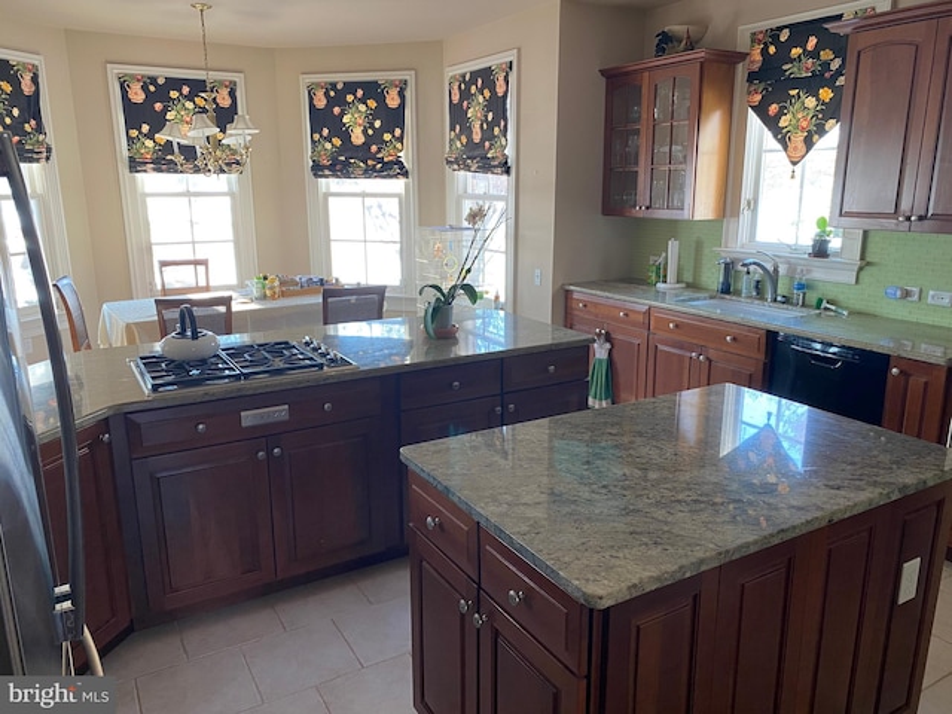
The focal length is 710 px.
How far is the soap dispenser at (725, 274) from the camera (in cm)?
455.5
